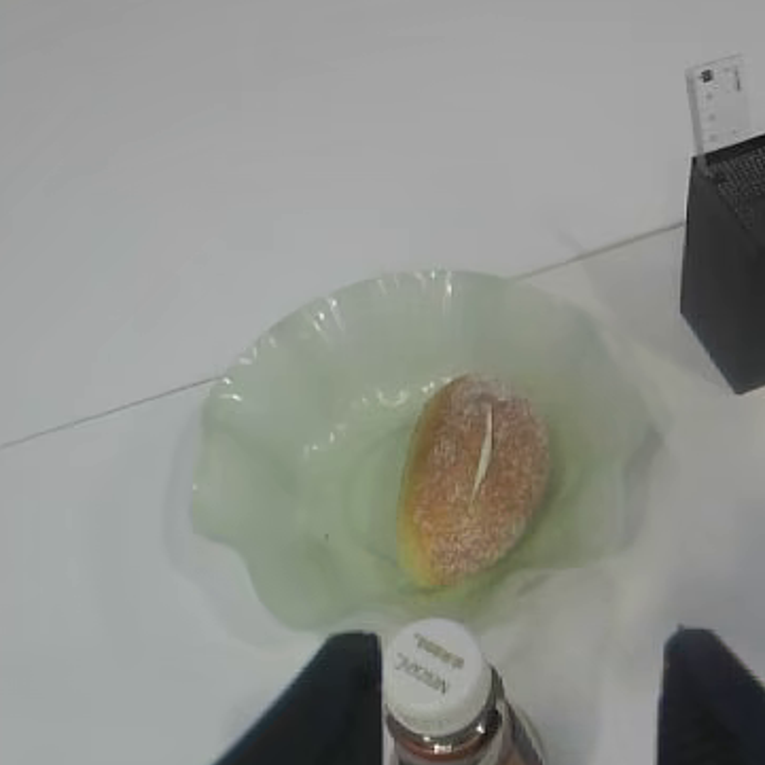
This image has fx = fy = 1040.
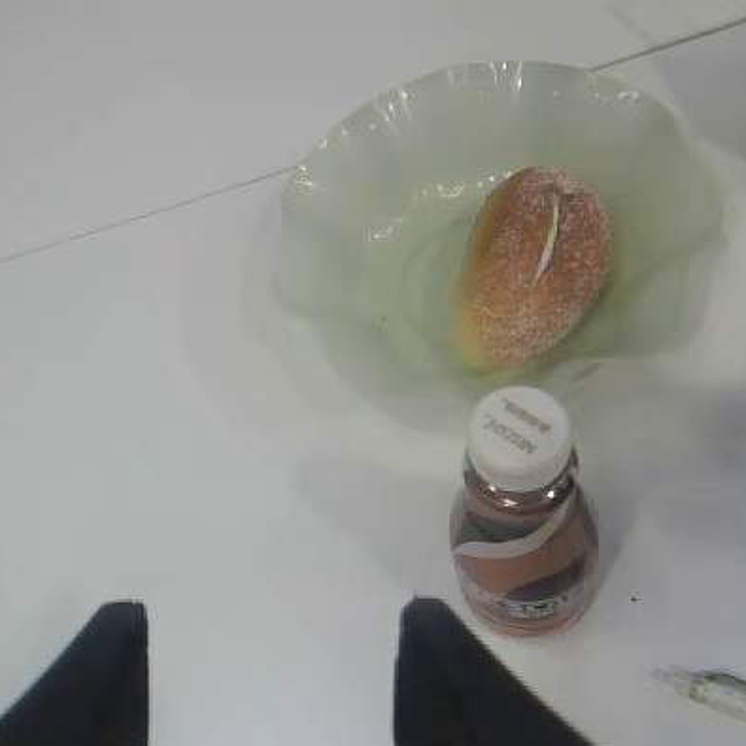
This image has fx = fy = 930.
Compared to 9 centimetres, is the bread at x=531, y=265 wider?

No

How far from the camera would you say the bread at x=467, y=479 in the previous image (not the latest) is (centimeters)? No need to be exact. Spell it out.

Forty-seven centimetres

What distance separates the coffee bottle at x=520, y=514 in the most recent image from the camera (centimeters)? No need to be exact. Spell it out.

Thirty-one centimetres

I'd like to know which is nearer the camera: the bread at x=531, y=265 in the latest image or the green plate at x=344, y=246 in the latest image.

The bread

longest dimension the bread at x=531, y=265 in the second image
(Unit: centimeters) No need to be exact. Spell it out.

Ten centimetres

